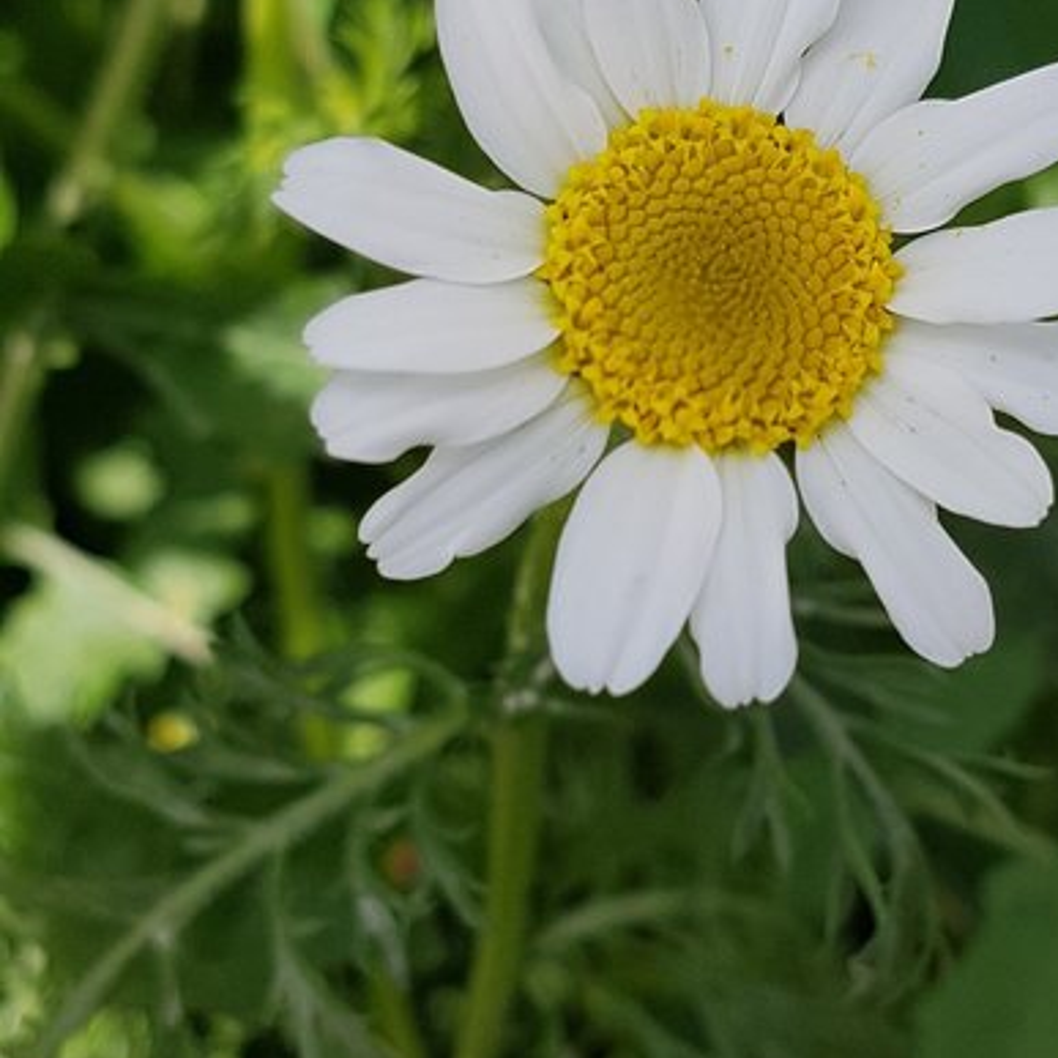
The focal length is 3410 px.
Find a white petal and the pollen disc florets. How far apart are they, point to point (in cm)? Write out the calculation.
White petal: at (518, 42), depth ≈ 14.5 cm
Pollen disc florets: at (717, 280), depth ≈ 14.7 cm
Gap in the image plane ≈ 1.3 cm
Depth gap = 14.7 - 14.5 = 0.2 cm
Distance = sqrt(gap in the image plane^2 + depth gap^2) = sqrt(1.3^2 + 0.2^2) = 1.3 cm
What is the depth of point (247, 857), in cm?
17.6
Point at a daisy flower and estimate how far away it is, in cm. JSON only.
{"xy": [712, 285], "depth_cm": 14.7}
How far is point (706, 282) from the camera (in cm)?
14.7
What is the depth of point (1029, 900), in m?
0.204
